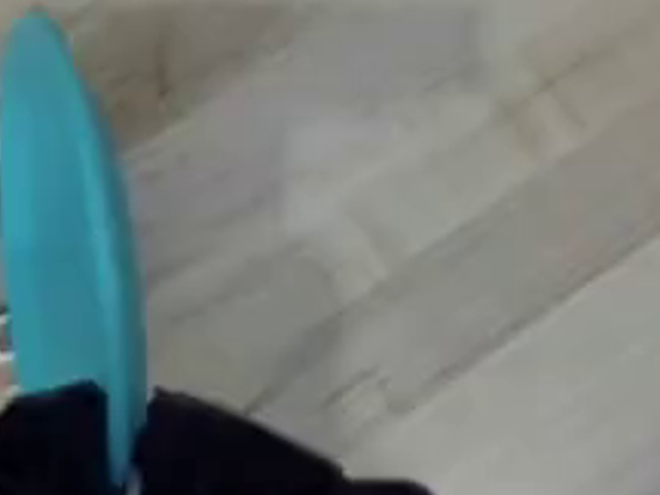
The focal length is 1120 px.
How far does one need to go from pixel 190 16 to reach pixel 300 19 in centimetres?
4.1

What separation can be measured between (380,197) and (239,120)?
0.194ft

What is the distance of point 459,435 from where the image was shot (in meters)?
0.43

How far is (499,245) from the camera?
43.7 centimetres

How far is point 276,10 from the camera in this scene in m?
0.42

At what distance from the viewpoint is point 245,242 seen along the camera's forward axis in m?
0.41

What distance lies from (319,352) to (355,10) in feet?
0.41

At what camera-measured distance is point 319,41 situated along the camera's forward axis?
0.42 metres

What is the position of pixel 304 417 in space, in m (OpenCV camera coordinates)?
(-0.010, 0.062, 0.413)

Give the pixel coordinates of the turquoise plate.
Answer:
(62, 200)

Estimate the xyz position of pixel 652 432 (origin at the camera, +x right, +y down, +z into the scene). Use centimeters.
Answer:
(11.9, 7.1, 44.9)

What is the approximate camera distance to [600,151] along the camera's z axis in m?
0.45

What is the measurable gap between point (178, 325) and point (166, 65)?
9.4 centimetres

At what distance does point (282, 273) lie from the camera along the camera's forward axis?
0.41 m

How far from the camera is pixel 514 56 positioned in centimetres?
44.3
